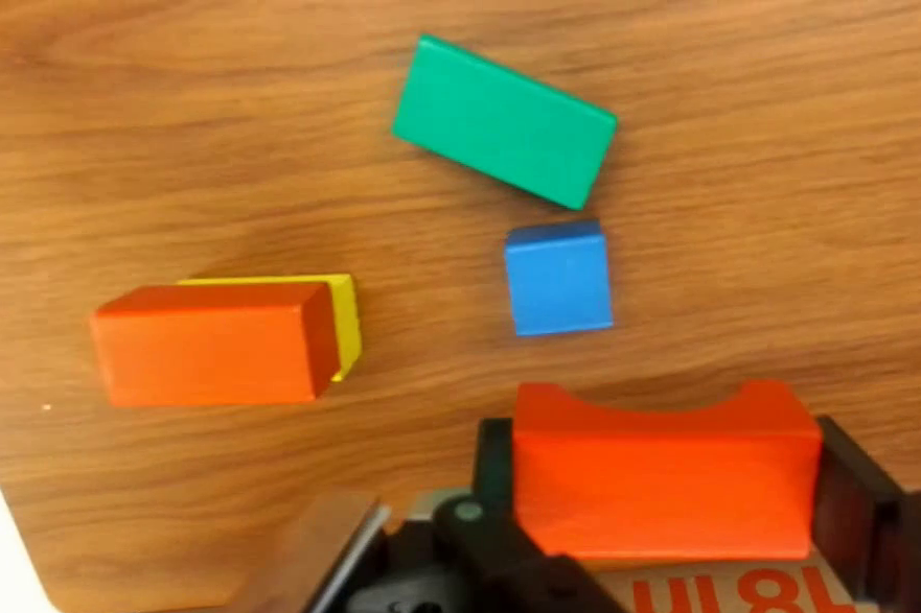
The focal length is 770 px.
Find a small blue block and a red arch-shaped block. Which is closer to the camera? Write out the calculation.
Small blue block: at (558, 281), depth: about 23.3 cm
Red arch-shaped block: at (667, 491), depth: about 15.3 cm
Comparison: 15.3 < 23.3
Closer to the camera: red arch-shaped block
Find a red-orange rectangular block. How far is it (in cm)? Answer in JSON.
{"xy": [208, 351], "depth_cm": 21.4}
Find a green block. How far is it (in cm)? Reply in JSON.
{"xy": [504, 120], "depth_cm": 21.8}
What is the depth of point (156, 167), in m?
0.257
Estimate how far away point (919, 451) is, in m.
0.281
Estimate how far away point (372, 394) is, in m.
0.283
